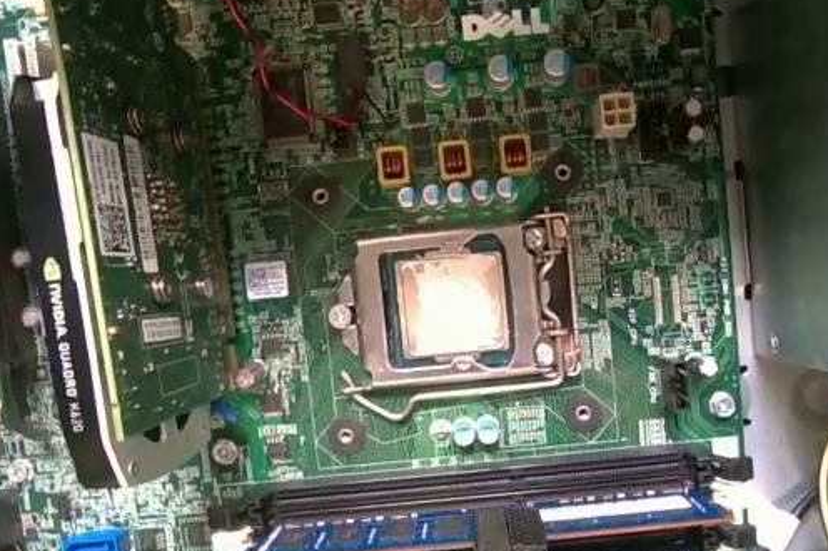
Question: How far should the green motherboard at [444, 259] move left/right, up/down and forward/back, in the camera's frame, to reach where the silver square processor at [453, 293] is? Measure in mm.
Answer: right by 3 millimetres, down by 10 millimetres, forward by 1 millimetre

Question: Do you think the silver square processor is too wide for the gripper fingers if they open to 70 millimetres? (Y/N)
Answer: N

